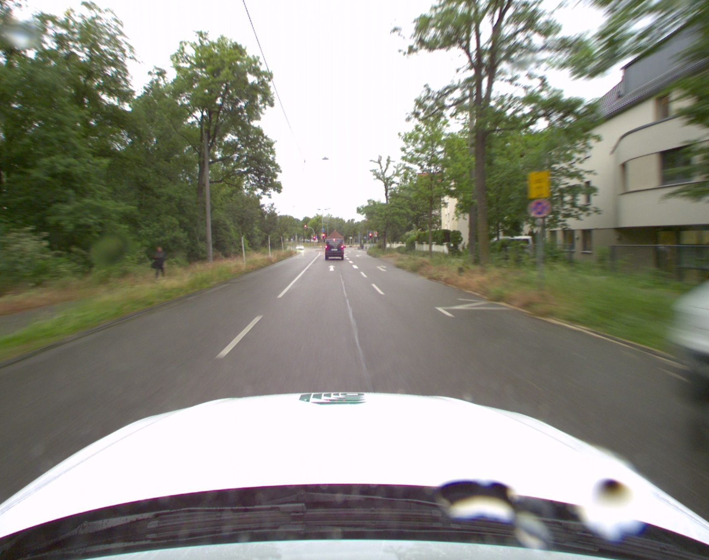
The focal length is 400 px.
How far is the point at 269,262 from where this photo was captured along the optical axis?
31.3 m

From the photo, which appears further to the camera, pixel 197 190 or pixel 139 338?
pixel 197 190

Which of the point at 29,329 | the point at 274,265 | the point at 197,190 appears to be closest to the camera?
the point at 29,329

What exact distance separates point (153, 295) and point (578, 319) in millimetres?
10880

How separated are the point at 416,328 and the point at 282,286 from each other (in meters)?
8.48

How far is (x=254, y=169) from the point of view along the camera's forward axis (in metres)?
35.7

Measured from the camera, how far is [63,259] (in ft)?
62.0

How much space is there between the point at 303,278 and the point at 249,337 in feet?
35.3

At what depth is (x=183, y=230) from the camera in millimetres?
31696

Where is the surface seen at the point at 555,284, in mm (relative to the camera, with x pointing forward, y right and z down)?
(9212, 4427, 59)

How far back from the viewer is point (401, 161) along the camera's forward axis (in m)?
23.4

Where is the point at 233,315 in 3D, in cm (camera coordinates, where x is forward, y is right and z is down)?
(891, -273, 79)

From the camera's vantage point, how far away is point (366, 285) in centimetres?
1484

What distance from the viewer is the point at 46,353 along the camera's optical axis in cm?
610

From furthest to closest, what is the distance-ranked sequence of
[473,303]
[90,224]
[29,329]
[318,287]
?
[90,224] > [318,287] > [473,303] > [29,329]

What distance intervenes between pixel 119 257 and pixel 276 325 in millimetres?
15643

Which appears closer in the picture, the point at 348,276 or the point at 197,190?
the point at 348,276

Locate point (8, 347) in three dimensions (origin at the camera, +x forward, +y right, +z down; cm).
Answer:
(627, -569, 109)

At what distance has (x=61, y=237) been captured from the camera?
62.0ft

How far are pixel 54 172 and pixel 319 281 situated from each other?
43.6ft

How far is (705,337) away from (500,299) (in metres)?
8.04

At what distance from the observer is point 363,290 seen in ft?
43.1

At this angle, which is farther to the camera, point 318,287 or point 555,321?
point 318,287
